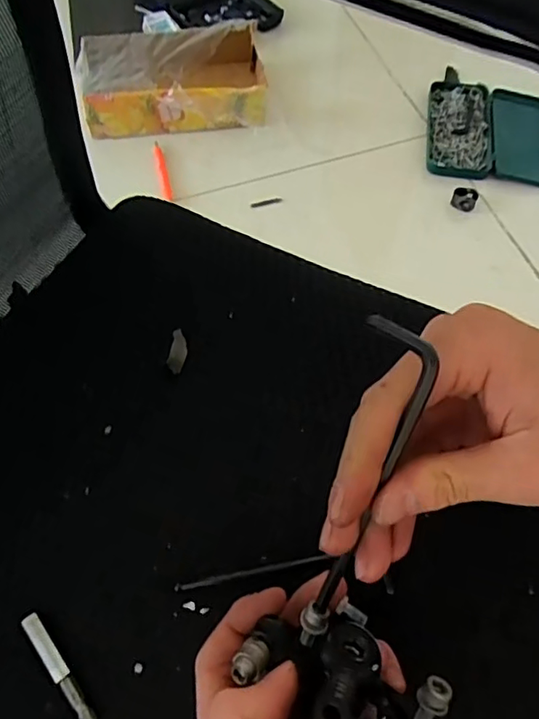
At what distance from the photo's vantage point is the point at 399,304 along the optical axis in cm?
36.7

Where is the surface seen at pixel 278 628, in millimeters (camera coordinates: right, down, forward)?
(4, 110, 225)

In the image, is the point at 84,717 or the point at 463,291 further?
the point at 463,291

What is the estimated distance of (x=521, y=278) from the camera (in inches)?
37.17

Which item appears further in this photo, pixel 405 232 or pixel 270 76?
pixel 270 76

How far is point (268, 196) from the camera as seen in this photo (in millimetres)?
987

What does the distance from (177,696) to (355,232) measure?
2.797ft

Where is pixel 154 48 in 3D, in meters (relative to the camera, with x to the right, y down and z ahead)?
(-0.221, -0.598, 1.052)

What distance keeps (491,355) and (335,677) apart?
125 mm

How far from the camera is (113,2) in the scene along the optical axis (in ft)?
4.08

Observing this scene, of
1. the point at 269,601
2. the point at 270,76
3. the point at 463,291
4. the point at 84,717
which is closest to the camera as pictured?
the point at 269,601

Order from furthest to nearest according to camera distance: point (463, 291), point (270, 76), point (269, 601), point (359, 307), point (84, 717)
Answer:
1. point (270, 76)
2. point (463, 291)
3. point (359, 307)
4. point (84, 717)
5. point (269, 601)

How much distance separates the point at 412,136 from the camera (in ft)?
3.60

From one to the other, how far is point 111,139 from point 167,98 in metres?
0.13

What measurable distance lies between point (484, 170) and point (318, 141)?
0.32 meters

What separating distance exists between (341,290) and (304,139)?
2.636ft

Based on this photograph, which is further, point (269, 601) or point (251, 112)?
point (251, 112)

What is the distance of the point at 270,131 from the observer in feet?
3.48

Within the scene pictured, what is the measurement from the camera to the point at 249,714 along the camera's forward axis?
0.18 metres

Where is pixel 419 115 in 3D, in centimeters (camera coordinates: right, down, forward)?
(30.3, -49.2, 110.5)

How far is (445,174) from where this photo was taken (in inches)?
40.99

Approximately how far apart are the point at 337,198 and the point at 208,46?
1.412ft

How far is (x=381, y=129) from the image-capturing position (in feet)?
3.62
